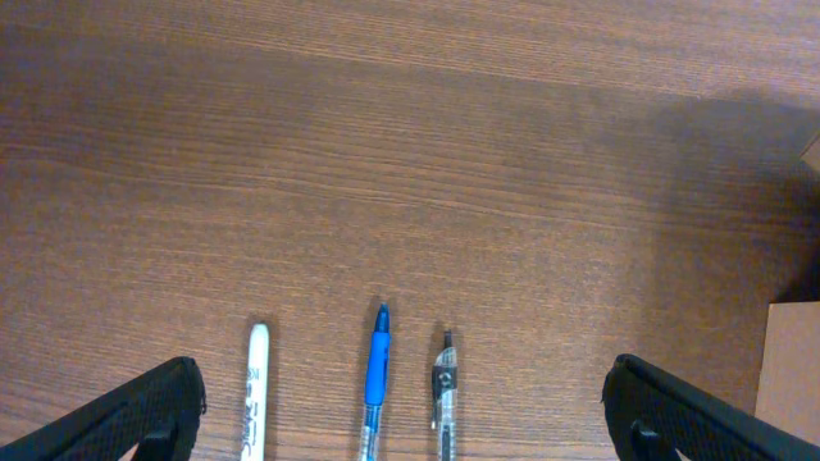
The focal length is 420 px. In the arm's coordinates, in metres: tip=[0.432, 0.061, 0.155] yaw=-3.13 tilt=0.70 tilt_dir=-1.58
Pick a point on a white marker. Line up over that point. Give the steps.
White marker: at (260, 338)
Spot straight below the gripper: (403, 353)
Error right in the picture ≈ -0.084 m
Error up in the picture ≈ 0.008 m
Picture right, in the arm's axes = (cos(yaw), sin(yaw)) = (cos(-3.13), sin(-3.13)) = (-1.000, -0.012)
Picture up, in the arm's axes = (-sin(yaw), cos(yaw)) = (0.012, -1.000)
Move = error right × picture right + error up × picture up = -0.084 × (-1.000, -0.012) + 0.008 × (0.012, -1.000) = (0.084, -0.007) m
New position = tip + move = (0.432, 0.061) + (0.084, -0.007) = (0.516, 0.054) m
Distance to move = √(0.084² + (-0.007)²) = 0.084 m
Lined up already (within 0.02 m)? 0.084 ≥ 0.02, so no
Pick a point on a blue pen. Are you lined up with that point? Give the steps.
Blue pen: at (379, 341)
Spot straight below the gripper: (403, 353)
Error right in the picture ≈ -0.014 m
Error up in the picture ≈ 0.007 m
Picture right, in the arm's axes = (cos(yaw), sin(yaw)) = (cos(-3.13), sin(-3.13)) = (-1.000, -0.012)
Picture up, in the arm's axes = (-sin(yaw), cos(yaw)) = (0.012, -1.000)
Move = error right × picture right + error up × picture up = -0.014 × (-1.000, -0.012) + 0.007 × (0.012, -1.000) = (0.014, -0.007) m
New position = tip + move = (0.432, 0.061) + (0.014, -0.007) = (0.446, 0.054) m
Distance to move = √(0.014² + (-0.007)²) = 0.016 m
Lined up (within 0.02 m)? 0.016 < 0.02, so yes
